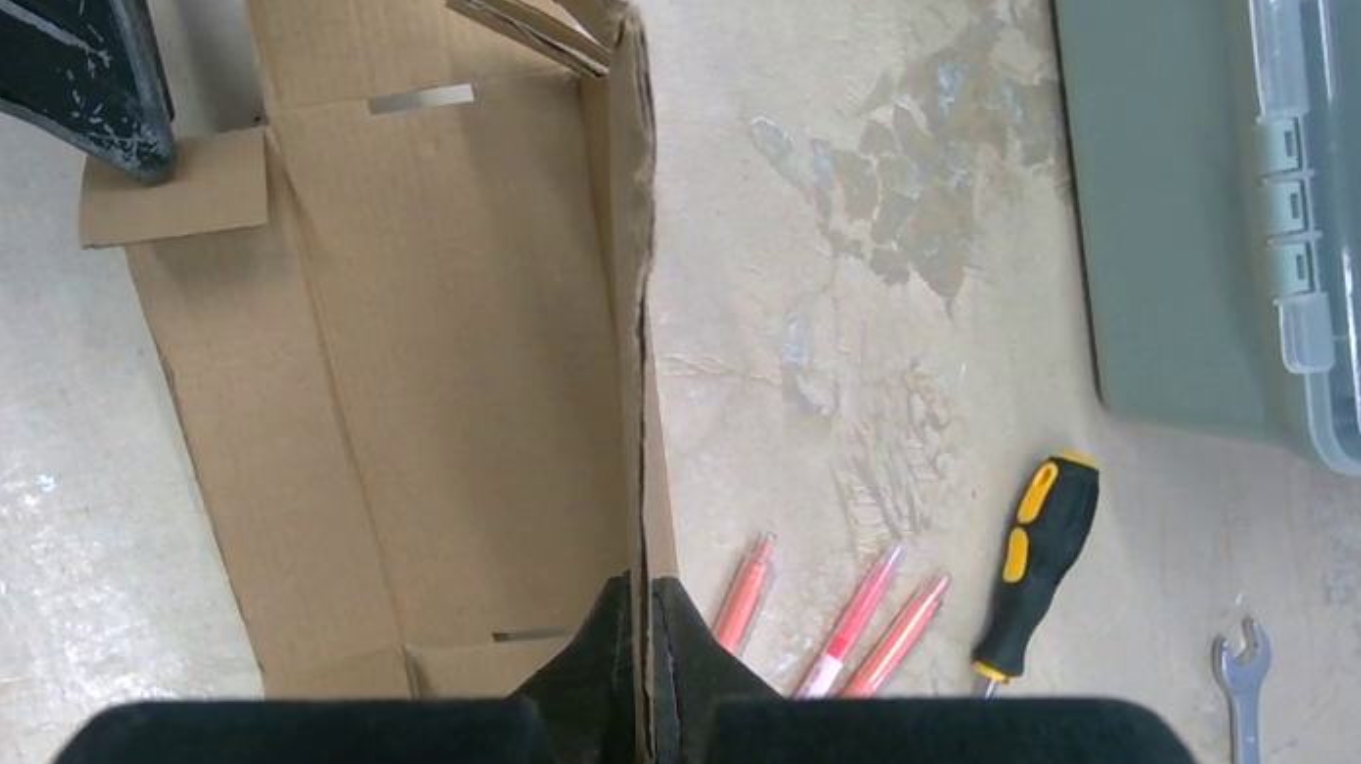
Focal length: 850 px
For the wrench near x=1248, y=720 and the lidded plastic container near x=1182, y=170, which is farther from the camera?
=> the wrench
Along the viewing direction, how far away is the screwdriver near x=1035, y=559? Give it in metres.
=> 0.357 m
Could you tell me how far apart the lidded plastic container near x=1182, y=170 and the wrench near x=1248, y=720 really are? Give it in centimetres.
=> 29.0 cm
